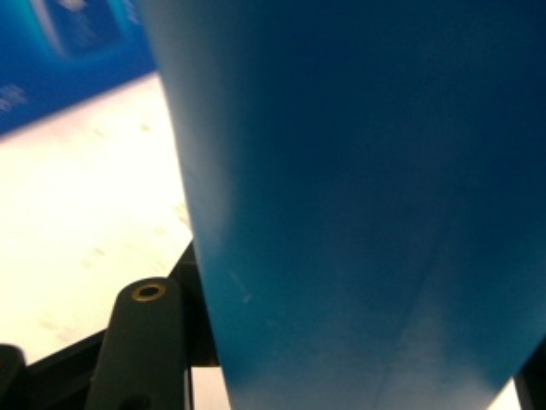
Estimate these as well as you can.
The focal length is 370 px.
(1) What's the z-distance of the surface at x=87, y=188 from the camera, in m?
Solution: around 0.32 m
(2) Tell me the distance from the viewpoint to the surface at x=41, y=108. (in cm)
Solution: around 37 cm
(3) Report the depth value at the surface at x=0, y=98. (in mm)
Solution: around 346 mm
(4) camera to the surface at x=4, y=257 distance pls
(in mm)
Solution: around 277 mm
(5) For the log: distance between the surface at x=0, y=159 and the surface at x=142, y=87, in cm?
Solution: around 15 cm
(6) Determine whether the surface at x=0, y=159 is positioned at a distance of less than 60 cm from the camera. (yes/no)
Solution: yes
